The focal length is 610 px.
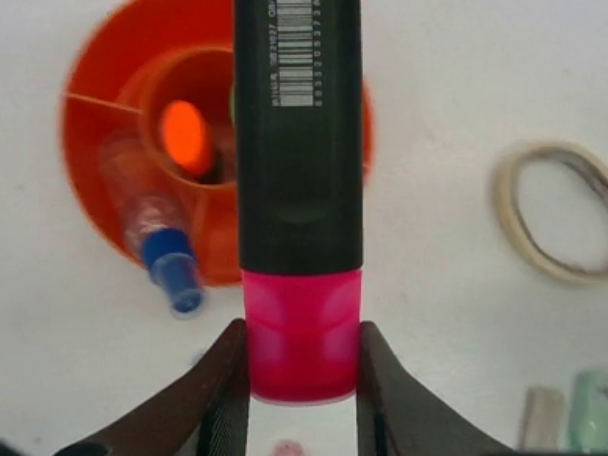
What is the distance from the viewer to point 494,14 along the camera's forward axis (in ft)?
1.309

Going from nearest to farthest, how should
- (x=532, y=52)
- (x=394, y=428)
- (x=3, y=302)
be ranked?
(x=394, y=428)
(x=3, y=302)
(x=532, y=52)

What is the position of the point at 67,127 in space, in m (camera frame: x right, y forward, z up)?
(-0.109, 0.290, 0.046)

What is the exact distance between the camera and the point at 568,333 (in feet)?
1.267

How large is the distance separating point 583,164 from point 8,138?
35.8 cm

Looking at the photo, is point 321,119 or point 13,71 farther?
point 13,71

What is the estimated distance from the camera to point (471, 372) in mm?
382

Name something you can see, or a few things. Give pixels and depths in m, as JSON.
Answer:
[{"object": "organiser", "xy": [107, 66], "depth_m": 0.300}, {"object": "highlighter", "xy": [296, 81], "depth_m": 0.120}]

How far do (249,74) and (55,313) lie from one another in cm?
29.9

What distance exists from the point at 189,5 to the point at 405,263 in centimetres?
19.5

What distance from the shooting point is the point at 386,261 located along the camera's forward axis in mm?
385

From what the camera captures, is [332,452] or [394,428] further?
[332,452]

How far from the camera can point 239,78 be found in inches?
4.87

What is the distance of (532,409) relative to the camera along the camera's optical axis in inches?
14.90

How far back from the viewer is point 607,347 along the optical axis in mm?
387

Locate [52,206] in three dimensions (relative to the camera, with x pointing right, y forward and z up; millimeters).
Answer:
(-153, 378, 12)

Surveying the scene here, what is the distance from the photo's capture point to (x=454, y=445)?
0.235 feet

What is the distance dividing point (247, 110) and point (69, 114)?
0.638 feet
